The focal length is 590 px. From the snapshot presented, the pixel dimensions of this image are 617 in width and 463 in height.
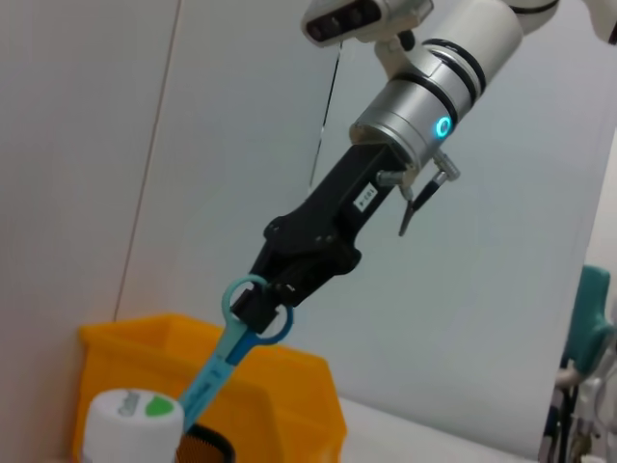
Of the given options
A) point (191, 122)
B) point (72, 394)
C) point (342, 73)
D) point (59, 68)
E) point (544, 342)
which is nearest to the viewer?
point (59, 68)

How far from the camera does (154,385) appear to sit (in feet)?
1.591

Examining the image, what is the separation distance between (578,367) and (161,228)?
127.6cm

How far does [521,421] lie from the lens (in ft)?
2.621

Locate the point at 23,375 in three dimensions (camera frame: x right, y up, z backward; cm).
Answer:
(-21.8, -11.1, -46.5)

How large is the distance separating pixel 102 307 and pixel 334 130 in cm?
49.5

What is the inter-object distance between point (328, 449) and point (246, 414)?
10.7cm

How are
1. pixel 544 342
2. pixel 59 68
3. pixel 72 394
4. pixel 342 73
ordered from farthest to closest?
pixel 342 73 > pixel 544 342 > pixel 72 394 > pixel 59 68

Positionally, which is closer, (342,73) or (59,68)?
(59,68)

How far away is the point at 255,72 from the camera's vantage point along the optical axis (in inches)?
27.51

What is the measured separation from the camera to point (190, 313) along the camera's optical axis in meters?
0.680

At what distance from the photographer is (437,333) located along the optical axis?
84.4cm

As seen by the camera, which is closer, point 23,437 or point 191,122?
point 23,437

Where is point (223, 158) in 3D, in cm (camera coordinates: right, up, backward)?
(-9.0, 8.7, -67.2)

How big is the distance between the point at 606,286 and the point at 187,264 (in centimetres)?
146.5

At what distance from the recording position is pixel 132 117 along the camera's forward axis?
0.516 meters

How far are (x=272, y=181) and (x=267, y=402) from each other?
410 mm

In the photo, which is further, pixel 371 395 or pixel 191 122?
pixel 371 395

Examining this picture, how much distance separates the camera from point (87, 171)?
0.480 metres

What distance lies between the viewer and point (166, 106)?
556 millimetres

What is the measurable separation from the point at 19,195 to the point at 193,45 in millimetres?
236

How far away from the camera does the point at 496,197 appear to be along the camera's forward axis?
82.0 cm

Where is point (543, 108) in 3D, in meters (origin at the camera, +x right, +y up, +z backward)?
(0.326, 0.170, -0.800)
